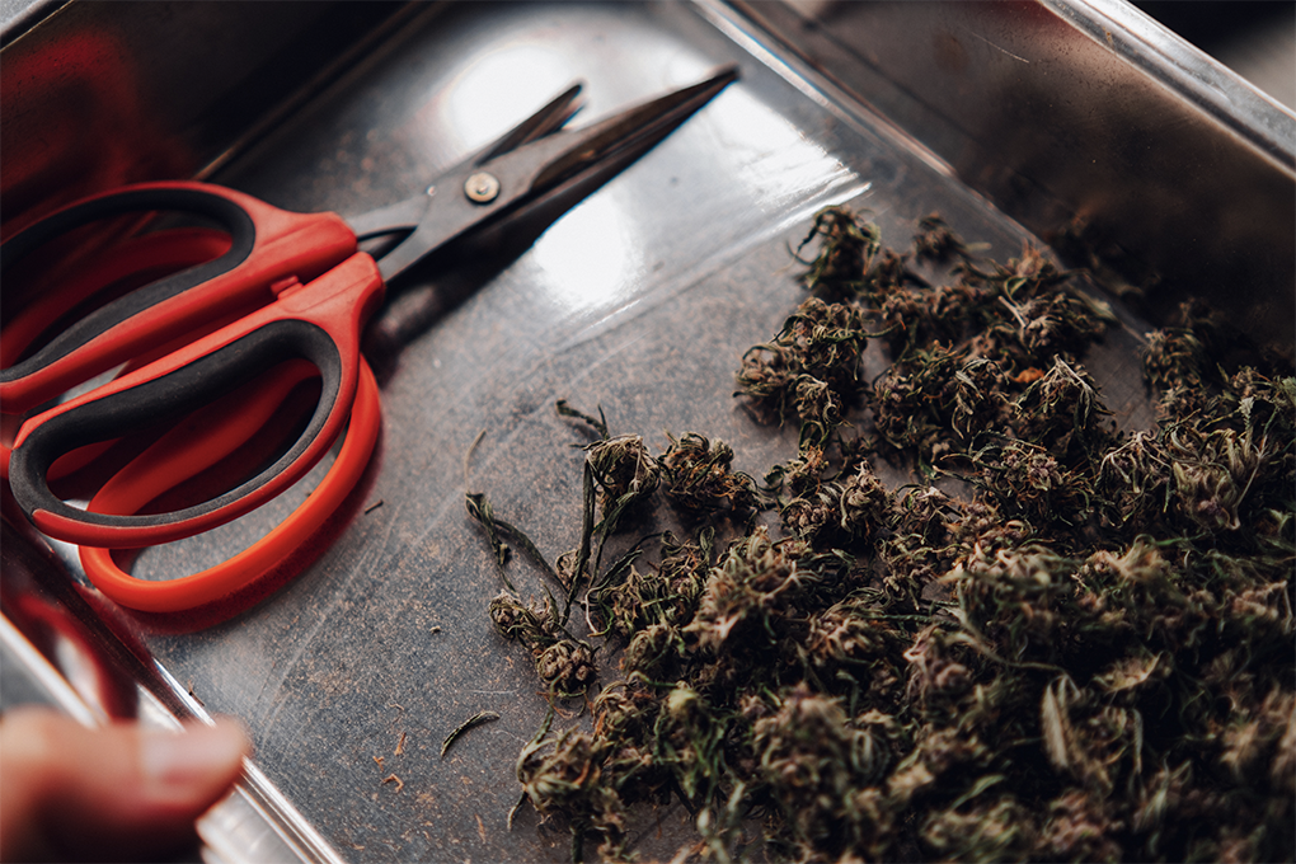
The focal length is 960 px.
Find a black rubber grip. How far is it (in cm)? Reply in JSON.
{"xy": [175, 407], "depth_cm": 19.2}
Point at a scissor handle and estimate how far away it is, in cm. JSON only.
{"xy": [201, 385], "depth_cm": 19.4}
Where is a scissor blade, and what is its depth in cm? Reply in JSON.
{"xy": [544, 170], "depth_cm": 23.4}
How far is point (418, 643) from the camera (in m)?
0.203
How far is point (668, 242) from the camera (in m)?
0.246
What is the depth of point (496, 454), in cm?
22.2
